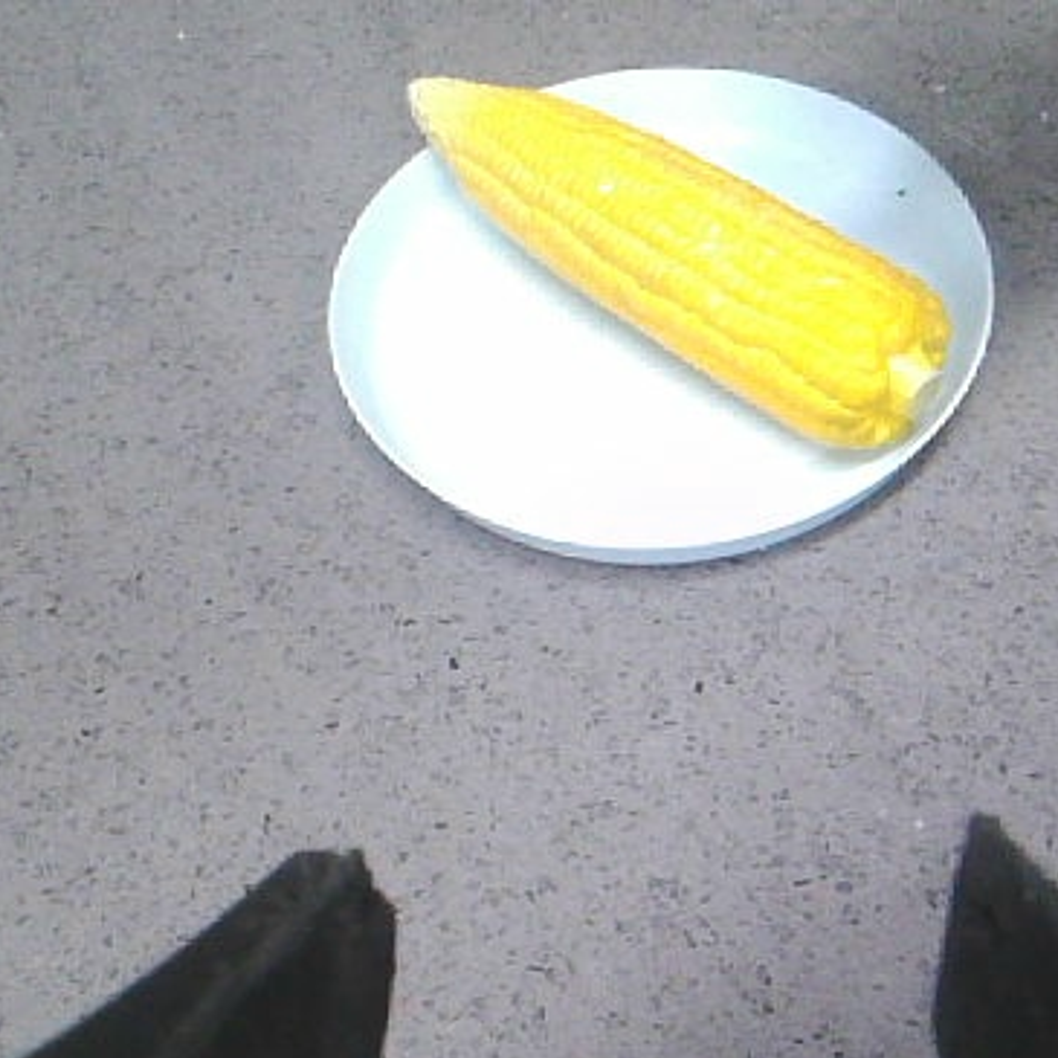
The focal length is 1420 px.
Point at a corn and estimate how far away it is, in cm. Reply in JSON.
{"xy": [679, 256], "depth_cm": 36.2}
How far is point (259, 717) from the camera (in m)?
0.349
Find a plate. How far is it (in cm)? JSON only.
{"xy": [502, 375], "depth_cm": 39.9}
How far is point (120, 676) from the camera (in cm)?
35.8
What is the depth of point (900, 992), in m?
0.304
